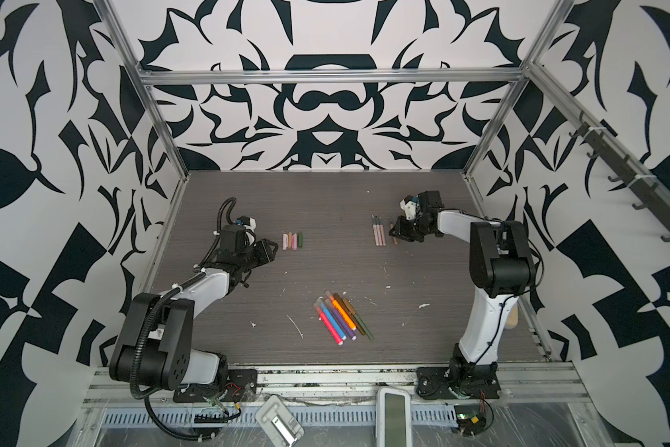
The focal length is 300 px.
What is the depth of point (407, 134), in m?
1.151
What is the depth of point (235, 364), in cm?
78.8
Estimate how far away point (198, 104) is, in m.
1.040
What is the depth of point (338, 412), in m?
0.717
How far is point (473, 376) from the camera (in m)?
0.657
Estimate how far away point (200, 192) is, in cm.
121.8
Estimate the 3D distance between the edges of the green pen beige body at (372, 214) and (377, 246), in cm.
12.7
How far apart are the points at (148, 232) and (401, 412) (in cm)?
91.1
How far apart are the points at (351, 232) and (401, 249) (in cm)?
17.6
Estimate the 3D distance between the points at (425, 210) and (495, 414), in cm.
51.6
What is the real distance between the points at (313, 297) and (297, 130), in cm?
60.3
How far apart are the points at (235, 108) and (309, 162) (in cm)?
35.6
